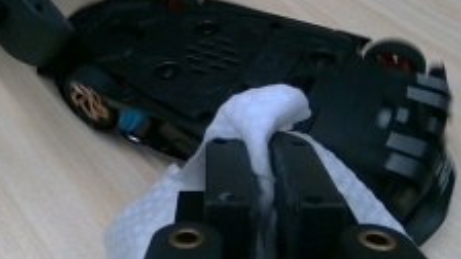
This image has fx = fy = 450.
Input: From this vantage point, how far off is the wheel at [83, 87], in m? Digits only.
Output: 0.162
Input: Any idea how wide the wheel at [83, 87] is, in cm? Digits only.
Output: 2.3
